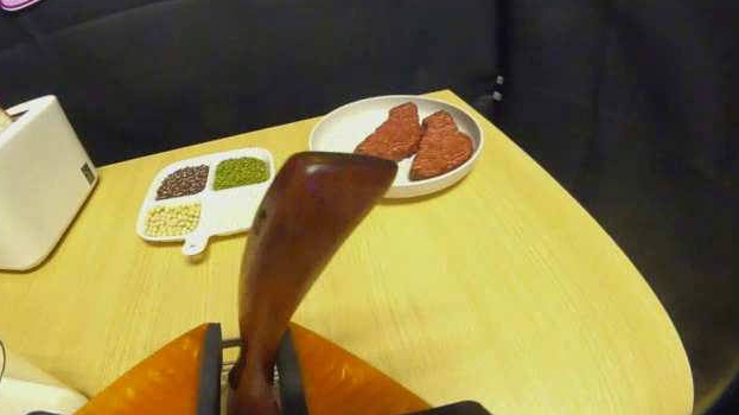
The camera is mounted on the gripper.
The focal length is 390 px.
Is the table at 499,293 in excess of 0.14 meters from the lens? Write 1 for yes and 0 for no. 1
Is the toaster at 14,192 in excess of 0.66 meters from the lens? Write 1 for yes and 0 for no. 0
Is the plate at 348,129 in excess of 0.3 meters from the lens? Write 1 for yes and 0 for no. 1
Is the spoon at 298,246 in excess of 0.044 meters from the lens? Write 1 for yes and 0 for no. 1
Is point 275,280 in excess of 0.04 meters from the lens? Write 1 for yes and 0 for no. 1
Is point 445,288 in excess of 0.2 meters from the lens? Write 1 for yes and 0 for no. 1
